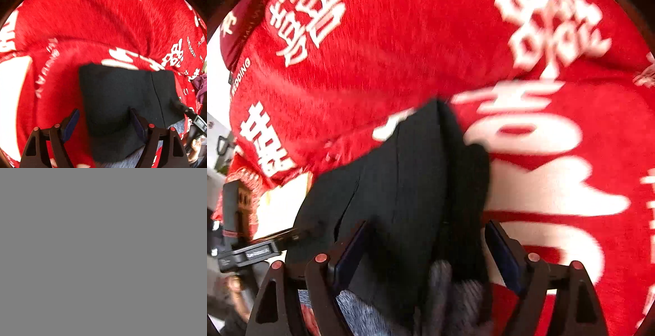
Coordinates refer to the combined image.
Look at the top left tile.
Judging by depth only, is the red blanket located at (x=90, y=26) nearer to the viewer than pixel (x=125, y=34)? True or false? True
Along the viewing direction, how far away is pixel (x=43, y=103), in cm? 14.4 centimetres or so.
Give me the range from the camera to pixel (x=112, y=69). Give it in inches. Maybe 5.5 inches.
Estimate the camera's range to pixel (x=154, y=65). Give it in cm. 30.6 centimetres.
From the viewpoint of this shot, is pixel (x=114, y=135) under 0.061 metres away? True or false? False
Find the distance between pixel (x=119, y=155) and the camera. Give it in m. Maybe 0.085 metres.
